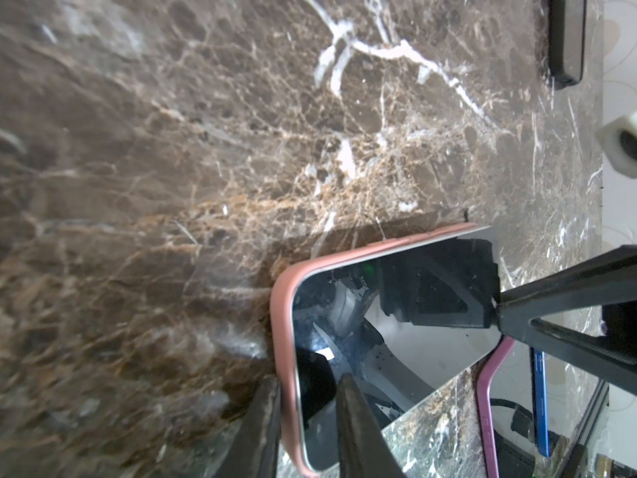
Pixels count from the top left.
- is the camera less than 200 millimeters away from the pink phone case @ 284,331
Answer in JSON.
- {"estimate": true}
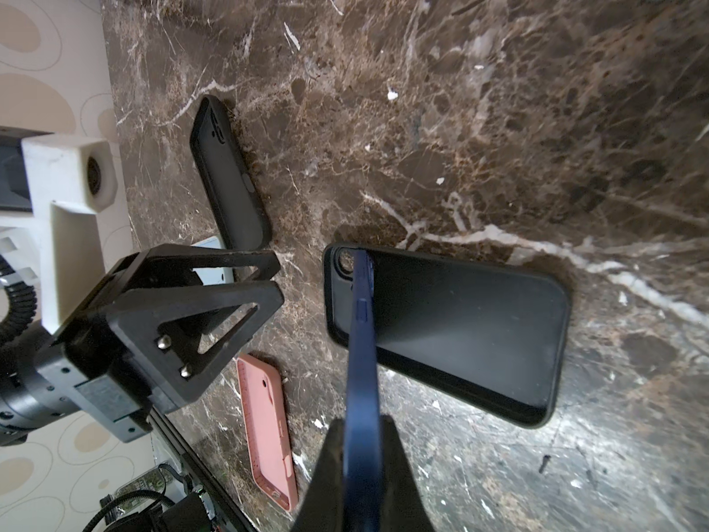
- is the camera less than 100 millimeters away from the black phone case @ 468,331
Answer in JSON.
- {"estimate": false}
